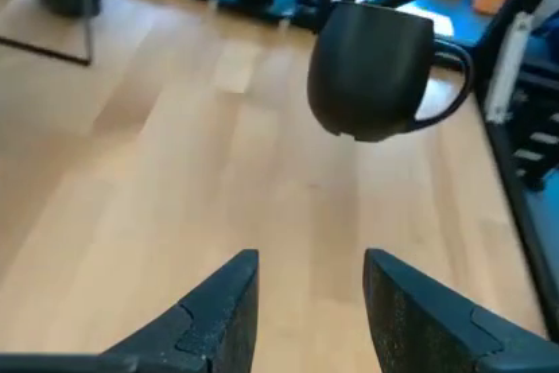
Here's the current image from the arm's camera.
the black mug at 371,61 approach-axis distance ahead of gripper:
24.7 cm.
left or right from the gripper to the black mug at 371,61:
Right.
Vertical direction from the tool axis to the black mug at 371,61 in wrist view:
Up.
